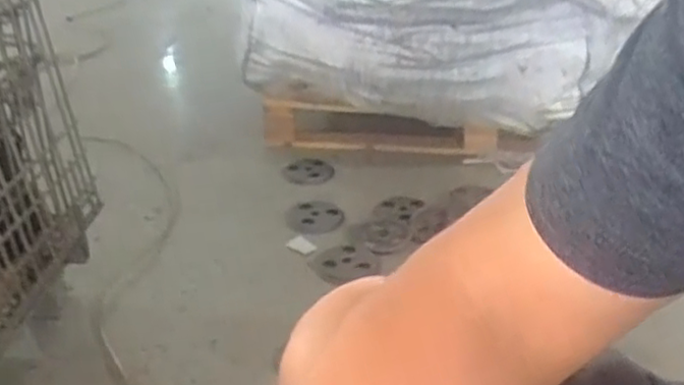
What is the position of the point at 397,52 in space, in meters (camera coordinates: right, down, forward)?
(0.111, -0.281, 1.398)

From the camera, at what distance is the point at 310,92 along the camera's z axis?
1638mm

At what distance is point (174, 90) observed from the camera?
2374 mm

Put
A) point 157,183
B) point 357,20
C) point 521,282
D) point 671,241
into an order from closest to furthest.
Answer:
point 671,241
point 521,282
point 357,20
point 157,183

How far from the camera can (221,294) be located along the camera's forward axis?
123.8 centimetres

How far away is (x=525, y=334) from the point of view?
316mm

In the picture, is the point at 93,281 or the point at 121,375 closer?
the point at 121,375

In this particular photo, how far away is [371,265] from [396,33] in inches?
18.00

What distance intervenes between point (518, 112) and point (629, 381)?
113.0cm

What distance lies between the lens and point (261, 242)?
4.508 feet

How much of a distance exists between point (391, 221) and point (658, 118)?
3.842 ft

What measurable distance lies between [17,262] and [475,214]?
763 millimetres

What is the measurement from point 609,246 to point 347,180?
1320 millimetres

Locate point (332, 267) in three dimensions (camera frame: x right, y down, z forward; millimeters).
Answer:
(-19, 142, 1303)

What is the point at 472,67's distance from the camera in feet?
4.604

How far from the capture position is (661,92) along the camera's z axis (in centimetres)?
26.4

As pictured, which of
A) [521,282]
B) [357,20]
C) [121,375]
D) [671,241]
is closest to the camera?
[671,241]

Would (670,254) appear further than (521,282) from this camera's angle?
No

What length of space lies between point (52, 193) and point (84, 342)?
10.70 inches

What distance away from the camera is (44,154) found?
99.4 centimetres

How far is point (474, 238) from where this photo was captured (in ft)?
1.113

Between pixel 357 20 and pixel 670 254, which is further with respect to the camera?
pixel 357 20

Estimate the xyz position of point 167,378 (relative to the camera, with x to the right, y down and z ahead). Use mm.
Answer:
(-267, 284, 1031)
